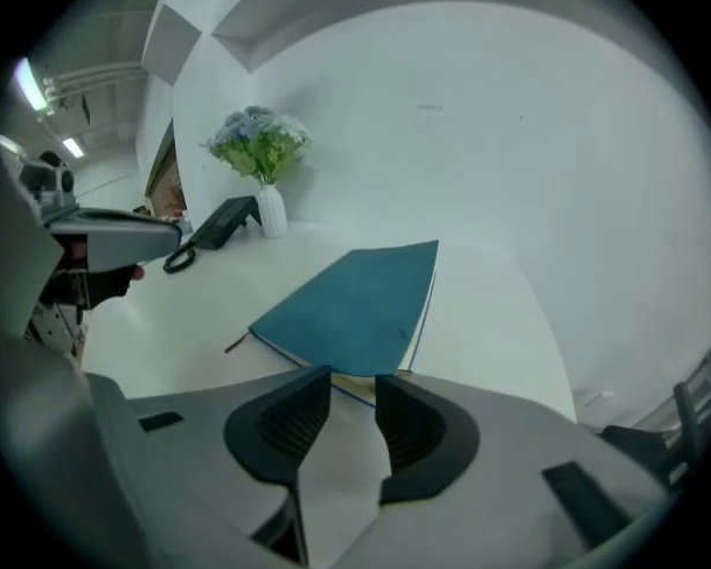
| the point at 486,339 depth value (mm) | 167 |
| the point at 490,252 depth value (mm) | 324 |
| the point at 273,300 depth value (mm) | 212 |
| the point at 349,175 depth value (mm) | 389 |
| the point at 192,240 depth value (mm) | 349 |
